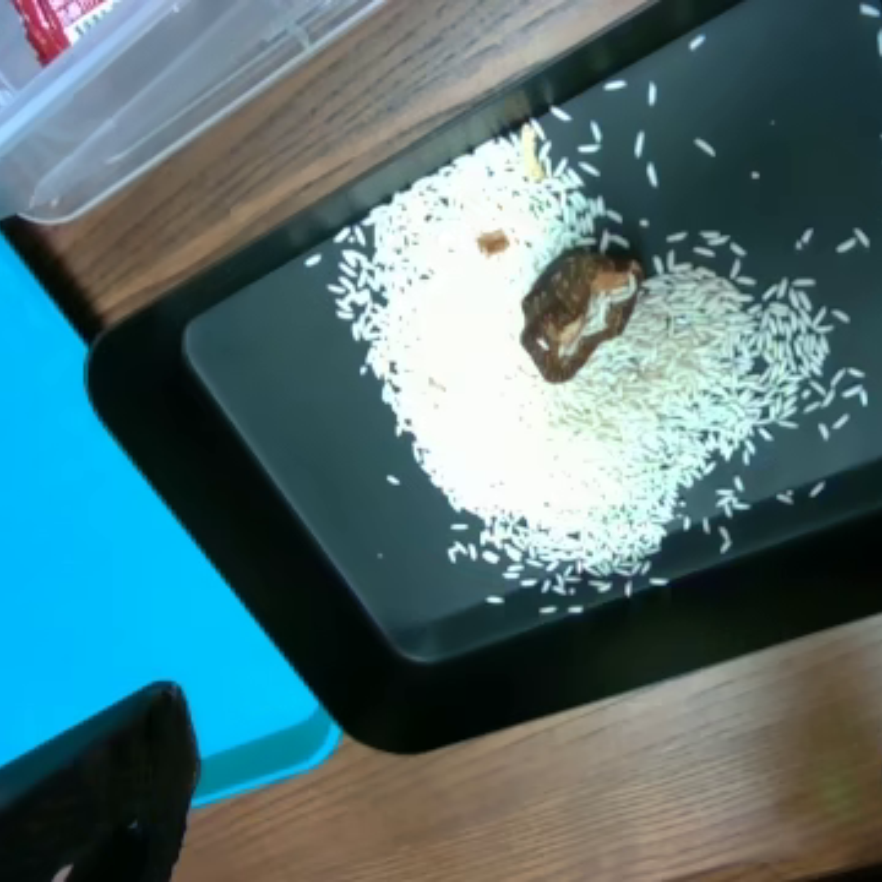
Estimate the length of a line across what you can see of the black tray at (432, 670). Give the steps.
Actual span ~ 19.6 cm
Opposite edges: (503, 89), (683, 670)
Apparent span = sqrt((683 - 503)**2 + (670 - 89)**2) = 608 px
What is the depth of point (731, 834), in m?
0.354
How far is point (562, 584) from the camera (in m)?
0.304
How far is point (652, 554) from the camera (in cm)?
29.3
